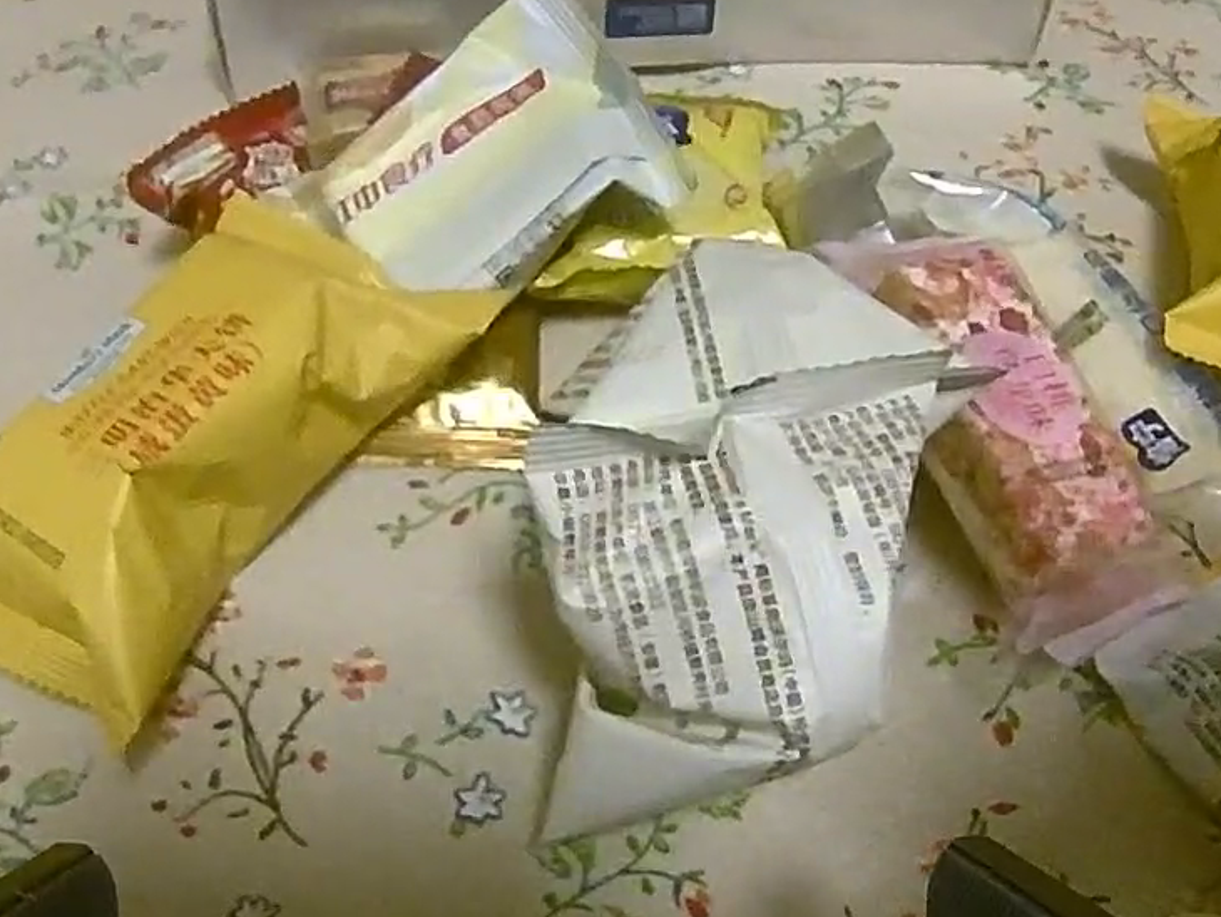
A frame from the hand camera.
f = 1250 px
Query: Which way in the image should the white printed packet at (721, 502) be dragged so it ends up nearer the large yellow packet at (126, 494), left or right?
Result: left
Query: Taking error as where the robot ended minus where it should be, in image x increasing rightward: if it should be at the white printed packet at (721, 502) but ended at the large yellow packet at (126, 494), is the error positive or negative?
Result: negative
